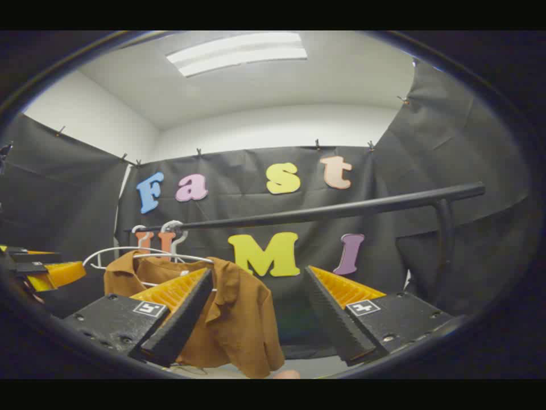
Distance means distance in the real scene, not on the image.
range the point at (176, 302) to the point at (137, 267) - 32.9 cm
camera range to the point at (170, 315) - 5.8 cm
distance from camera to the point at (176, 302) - 7.4 cm
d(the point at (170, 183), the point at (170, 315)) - 103.9 cm
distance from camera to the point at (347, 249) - 83.1 cm
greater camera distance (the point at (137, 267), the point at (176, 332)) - The point at (137, 267)
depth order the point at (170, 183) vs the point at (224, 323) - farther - The point at (170, 183)
